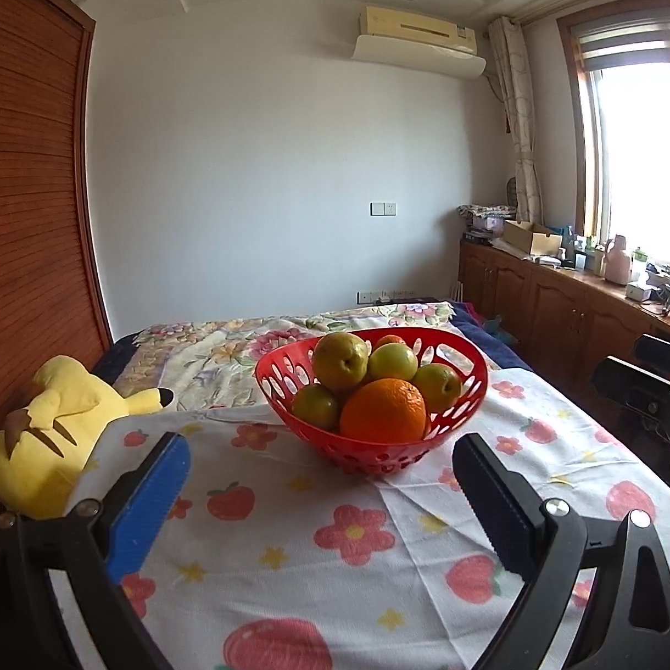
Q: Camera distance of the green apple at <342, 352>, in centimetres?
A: 31.7 cm.
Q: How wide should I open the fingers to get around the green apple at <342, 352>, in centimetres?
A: 5.4 cm.
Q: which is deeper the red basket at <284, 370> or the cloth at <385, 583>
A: The red basket.
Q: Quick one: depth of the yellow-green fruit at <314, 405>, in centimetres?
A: 32.9 cm.
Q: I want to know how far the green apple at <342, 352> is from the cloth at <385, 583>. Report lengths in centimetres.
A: 21.0 cm.
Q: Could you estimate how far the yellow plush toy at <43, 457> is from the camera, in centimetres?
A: 38.5 cm.
